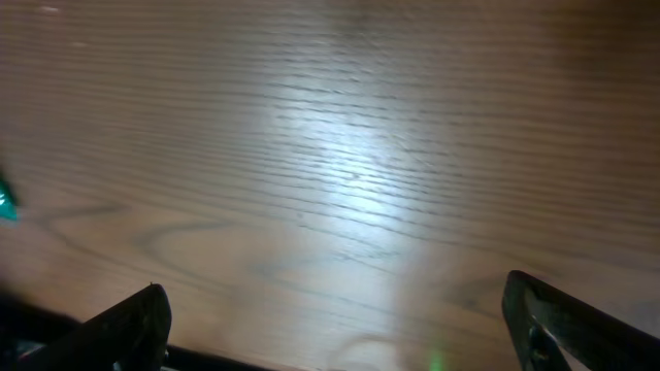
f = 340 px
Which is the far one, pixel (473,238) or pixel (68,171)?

pixel (68,171)

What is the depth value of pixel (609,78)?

0.127 m

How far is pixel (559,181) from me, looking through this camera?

0.156 m

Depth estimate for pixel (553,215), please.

0.166 m

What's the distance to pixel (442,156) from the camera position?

0.161 m

